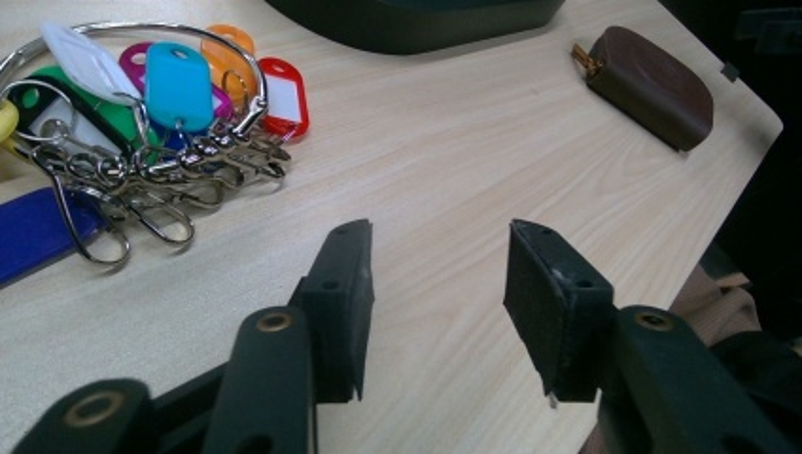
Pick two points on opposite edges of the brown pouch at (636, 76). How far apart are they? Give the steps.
Real size ~ 10.5 cm
Edge pixels: (595, 46), (710, 129)
Size in the image = sqrt((710 - 595)**2 + (129 - 46)**2) = 142 px
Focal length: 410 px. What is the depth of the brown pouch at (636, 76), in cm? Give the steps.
Depth = focal length * real size / size in the image = 410 * 10.5 / 142 = 30.3 cm
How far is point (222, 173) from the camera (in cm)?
14.7
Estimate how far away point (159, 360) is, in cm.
11.5
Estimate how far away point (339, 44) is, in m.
0.218
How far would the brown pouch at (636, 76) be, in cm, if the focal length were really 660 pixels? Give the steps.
Depth = focal length * real size / size in the image = 660 * 10.5 / 142 = 48.8 cm
